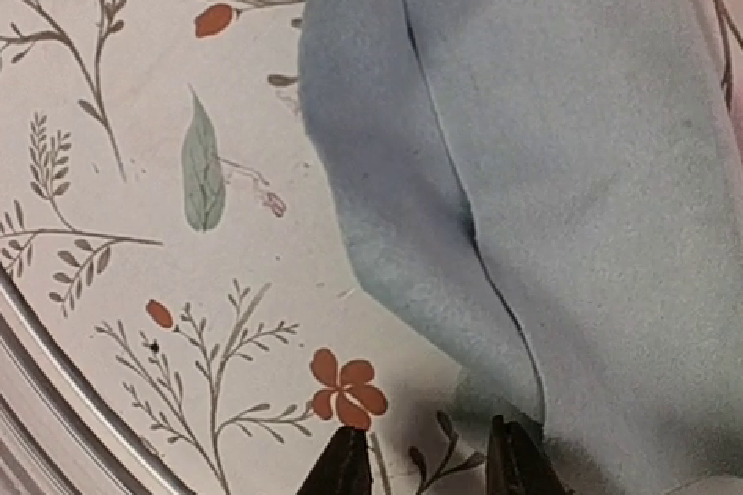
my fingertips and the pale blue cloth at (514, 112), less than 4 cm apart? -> no
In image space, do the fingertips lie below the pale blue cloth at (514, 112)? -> yes
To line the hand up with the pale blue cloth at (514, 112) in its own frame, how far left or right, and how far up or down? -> right by 1.6 cm, up by 5.6 cm
